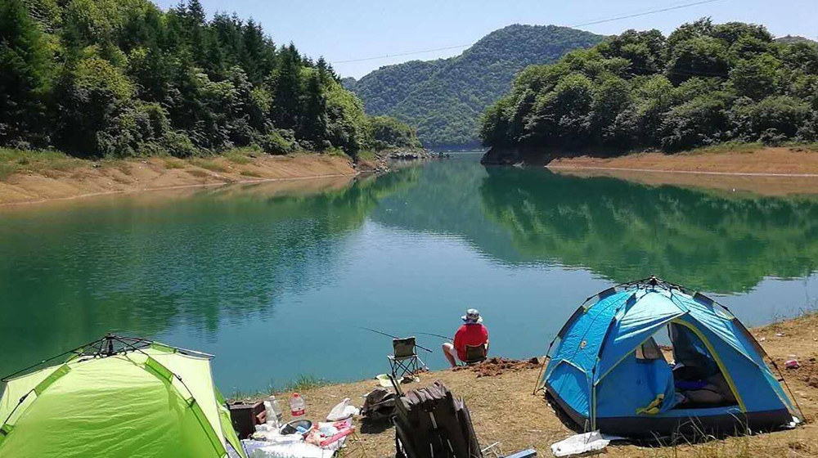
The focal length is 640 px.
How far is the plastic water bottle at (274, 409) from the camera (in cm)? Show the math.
Edge pixels: (269, 396), (279, 421)
Physical size ~ 34.3 cm
Apparent size = sqrt((279 - 269)**2 + (421 - 396)**2) = 27 px
Distance = focal length * physical size / apparent size = 640 * 34.3 / 27 = 813.0 cm
